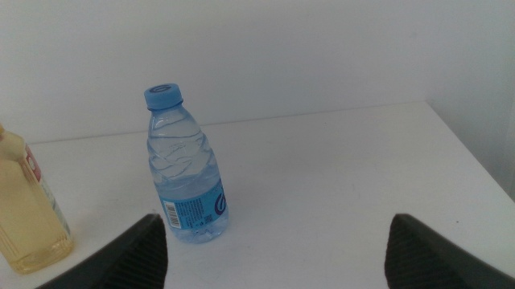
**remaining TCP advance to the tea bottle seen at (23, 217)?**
approx. 21.1 centimetres

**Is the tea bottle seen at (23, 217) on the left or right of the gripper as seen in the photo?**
left

